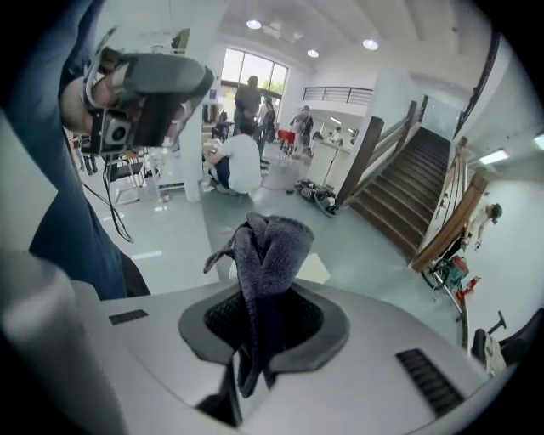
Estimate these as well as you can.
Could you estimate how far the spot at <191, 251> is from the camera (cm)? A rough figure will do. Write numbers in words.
one hundred eight centimetres

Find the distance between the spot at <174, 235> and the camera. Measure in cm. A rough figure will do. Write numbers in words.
one hundred seventeen centimetres

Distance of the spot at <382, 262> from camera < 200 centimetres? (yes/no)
yes

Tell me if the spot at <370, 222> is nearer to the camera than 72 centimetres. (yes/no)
no

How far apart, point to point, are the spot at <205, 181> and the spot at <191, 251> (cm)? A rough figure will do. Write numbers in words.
ninety-two centimetres

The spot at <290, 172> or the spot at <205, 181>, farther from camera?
the spot at <290, 172>

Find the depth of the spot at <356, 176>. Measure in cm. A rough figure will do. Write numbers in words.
one hundred fifty-six centimetres

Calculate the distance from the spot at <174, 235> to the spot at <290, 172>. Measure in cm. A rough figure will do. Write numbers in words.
two hundred twenty-two centimetres

